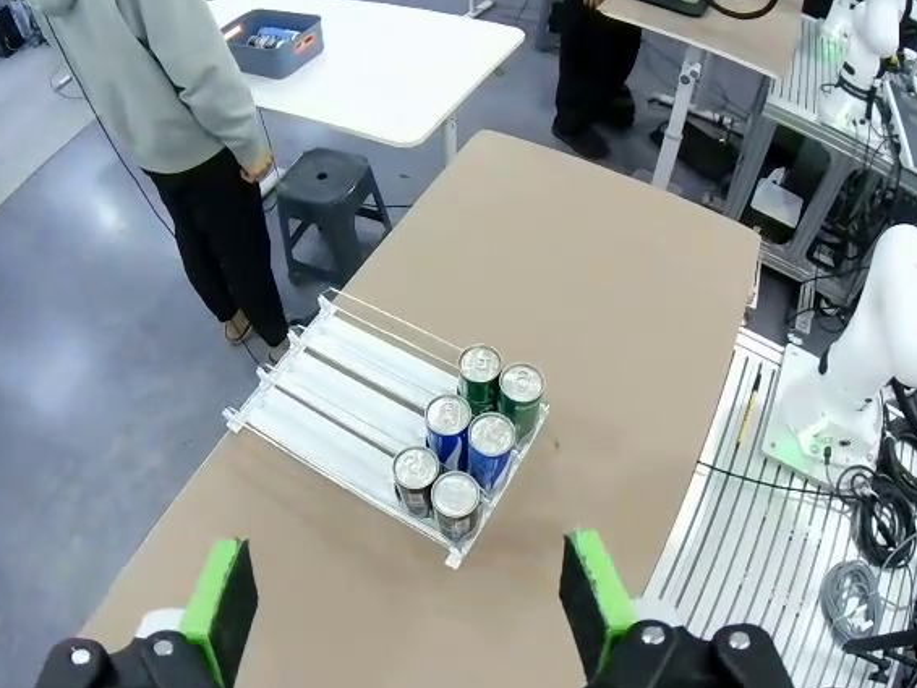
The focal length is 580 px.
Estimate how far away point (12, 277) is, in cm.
230.4
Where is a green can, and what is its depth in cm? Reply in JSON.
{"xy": [524, 382], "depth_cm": 65.2}
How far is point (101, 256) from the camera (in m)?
2.306
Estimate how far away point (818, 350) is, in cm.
174.6
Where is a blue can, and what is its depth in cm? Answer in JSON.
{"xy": [491, 433], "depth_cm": 62.3}
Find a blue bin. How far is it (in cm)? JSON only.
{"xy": [274, 63], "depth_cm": 128.3}
